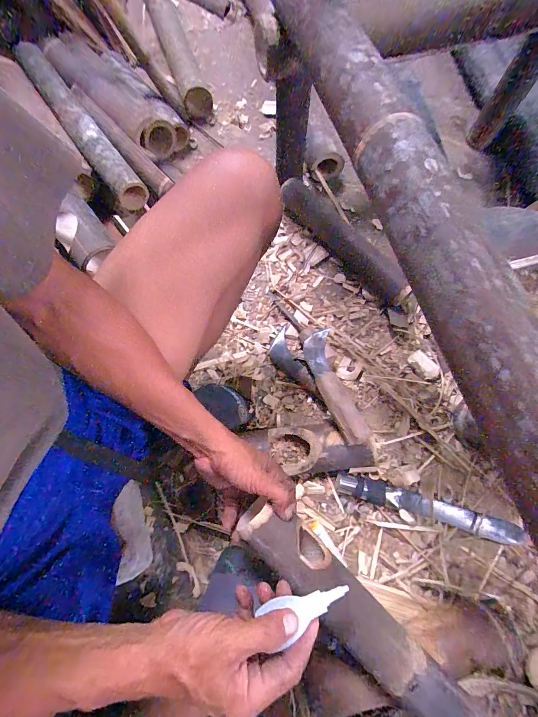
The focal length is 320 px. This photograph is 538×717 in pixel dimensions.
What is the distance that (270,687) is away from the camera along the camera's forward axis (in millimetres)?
252

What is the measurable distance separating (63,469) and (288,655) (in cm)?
27.9

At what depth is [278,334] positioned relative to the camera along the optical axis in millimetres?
643

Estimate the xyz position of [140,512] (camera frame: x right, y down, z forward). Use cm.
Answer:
(-20.7, 24.8, 50.9)

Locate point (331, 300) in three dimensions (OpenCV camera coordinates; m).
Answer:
(0.133, -0.123, 0.667)

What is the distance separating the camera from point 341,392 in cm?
51.6

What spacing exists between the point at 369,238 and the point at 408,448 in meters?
0.422

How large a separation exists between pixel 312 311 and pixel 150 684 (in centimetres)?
57.3

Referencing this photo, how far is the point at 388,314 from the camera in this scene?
0.654 metres

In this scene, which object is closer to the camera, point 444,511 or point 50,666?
point 50,666

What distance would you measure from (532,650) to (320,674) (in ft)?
1.116

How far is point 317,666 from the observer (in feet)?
1.281

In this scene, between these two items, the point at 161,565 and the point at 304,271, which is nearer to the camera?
the point at 161,565

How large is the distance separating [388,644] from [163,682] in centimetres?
25.1

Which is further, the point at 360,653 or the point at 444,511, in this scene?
the point at 444,511

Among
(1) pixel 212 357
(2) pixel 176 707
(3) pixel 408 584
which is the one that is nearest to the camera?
(2) pixel 176 707

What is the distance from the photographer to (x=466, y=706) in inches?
18.42

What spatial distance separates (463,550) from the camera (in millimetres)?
513

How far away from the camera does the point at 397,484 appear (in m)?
0.540

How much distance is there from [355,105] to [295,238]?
36.6 centimetres

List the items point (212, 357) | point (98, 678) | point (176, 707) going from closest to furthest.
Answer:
point (98, 678)
point (176, 707)
point (212, 357)

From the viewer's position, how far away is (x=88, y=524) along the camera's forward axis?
36.2 cm

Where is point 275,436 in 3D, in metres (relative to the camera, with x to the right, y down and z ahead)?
(0.011, 0.142, 0.576)
